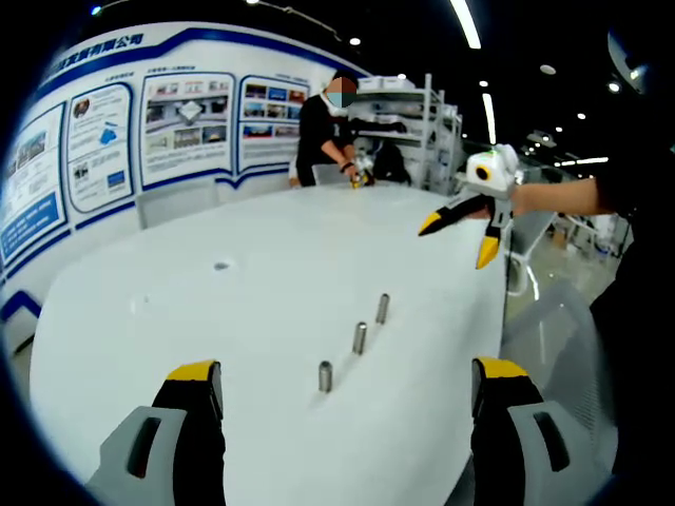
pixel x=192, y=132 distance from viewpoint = 1.43 m
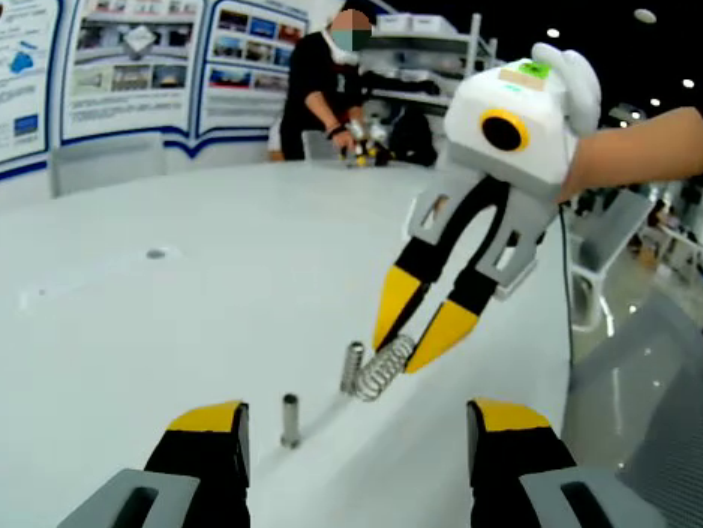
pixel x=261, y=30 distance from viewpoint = 1.92 m
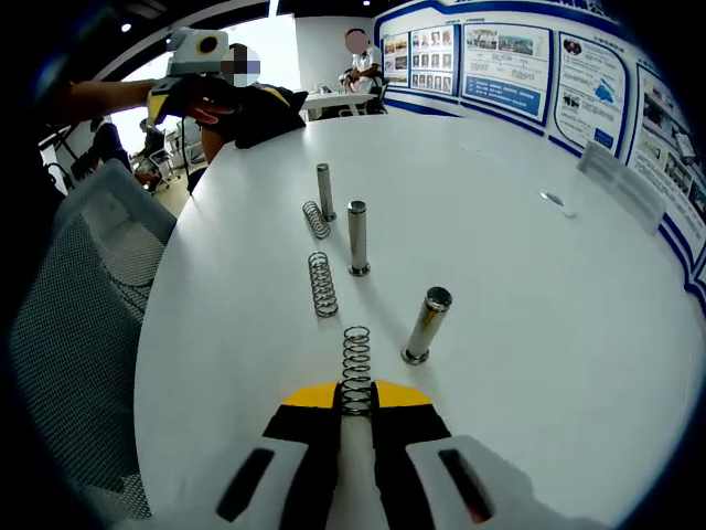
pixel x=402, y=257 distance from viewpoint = 0.19 m
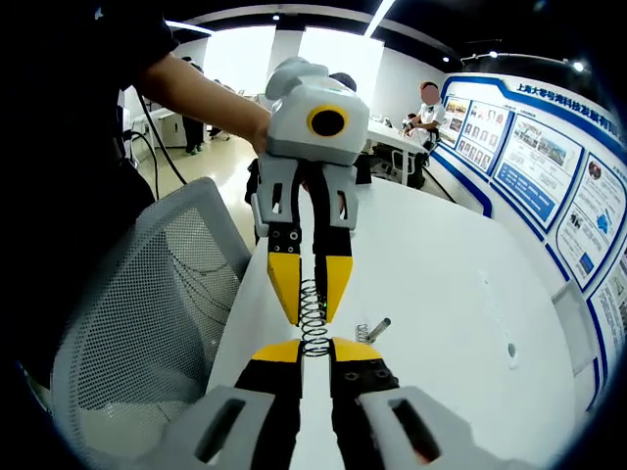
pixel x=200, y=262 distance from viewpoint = 0.28 m
